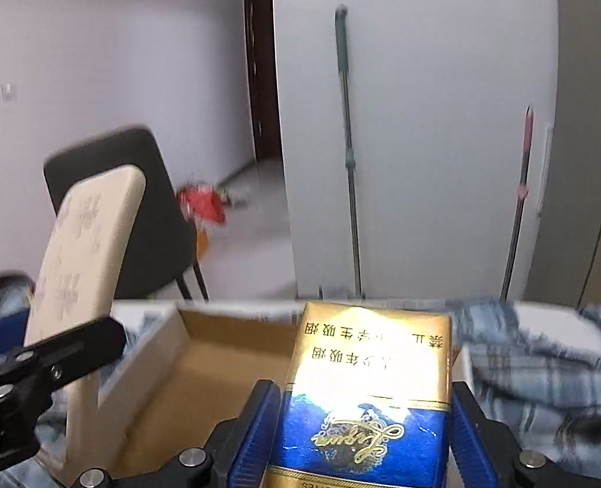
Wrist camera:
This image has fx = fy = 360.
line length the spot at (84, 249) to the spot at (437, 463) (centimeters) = 16.6
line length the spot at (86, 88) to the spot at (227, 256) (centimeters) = 139.3
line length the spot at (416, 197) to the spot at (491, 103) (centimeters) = 43.3
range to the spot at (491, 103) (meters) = 1.007
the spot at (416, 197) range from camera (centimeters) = 121.9
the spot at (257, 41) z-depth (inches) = 138.7
